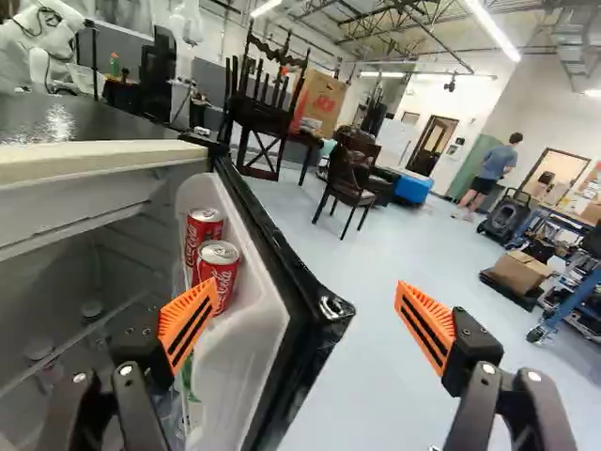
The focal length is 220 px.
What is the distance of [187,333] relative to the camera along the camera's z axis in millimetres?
133

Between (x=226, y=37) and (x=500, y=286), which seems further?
(x=226, y=37)

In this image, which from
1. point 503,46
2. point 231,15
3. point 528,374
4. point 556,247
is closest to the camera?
point 528,374

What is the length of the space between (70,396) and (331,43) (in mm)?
8714

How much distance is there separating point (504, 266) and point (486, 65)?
19.522ft

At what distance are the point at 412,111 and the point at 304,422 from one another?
330.05 inches

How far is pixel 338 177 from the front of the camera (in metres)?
2.216

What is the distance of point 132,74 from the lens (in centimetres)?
249.3

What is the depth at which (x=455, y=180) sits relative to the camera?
6324mm

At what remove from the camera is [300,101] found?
8.009ft

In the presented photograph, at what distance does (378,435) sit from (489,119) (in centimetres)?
740.3

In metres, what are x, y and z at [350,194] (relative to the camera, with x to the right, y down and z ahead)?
(0.377, -0.363, 2.084)

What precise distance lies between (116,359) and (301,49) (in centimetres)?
860.4

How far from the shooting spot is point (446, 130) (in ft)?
21.464

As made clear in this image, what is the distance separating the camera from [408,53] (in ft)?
21.144

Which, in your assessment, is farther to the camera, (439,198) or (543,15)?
(439,198)

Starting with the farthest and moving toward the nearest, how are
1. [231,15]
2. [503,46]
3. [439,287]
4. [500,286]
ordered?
[231,15]
[503,46]
[500,286]
[439,287]

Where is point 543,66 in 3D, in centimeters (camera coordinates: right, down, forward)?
(539.4, -388.6, 493.6)

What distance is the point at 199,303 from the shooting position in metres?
0.147

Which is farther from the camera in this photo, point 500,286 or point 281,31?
point 281,31

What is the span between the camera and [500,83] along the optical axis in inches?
208.85

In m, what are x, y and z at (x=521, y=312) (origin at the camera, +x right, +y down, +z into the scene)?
(1.960, 0.727, 2.043)

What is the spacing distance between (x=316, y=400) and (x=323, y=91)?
276.2 cm
